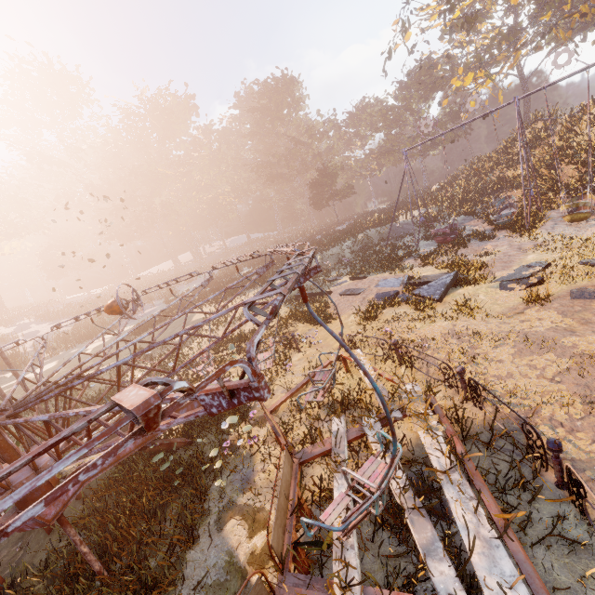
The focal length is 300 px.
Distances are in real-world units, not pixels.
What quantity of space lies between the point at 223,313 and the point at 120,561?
4.86m

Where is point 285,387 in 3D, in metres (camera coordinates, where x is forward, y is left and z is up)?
(8.75, 0.34, -2.64)

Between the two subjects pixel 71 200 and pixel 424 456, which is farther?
pixel 71 200

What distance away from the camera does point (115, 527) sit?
5.75 m

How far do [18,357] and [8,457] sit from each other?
28891 millimetres

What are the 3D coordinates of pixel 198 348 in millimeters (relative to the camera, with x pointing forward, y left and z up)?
(14906, 4961, -2539)

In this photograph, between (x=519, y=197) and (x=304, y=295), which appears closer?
(x=304, y=295)

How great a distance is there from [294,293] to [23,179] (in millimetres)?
54411

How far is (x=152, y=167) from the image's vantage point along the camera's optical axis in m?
53.0

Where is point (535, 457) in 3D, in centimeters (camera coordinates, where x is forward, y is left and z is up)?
(435, -349, -235)

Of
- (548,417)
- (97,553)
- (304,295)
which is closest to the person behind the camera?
(304,295)

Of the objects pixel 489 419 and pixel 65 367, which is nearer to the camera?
pixel 489 419

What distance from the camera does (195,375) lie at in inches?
484

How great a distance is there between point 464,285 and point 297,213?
56.2 metres

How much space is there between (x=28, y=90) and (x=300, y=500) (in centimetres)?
7067

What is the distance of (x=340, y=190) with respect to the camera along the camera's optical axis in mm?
41688

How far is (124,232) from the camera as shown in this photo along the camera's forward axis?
2175 inches

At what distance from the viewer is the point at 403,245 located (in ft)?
69.0

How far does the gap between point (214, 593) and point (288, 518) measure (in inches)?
70.6

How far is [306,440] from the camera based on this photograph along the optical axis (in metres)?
6.37

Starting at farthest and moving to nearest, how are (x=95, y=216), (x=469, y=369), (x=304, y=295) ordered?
1. (x=95, y=216)
2. (x=469, y=369)
3. (x=304, y=295)

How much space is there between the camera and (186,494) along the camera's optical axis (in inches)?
245

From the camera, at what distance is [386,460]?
438 cm
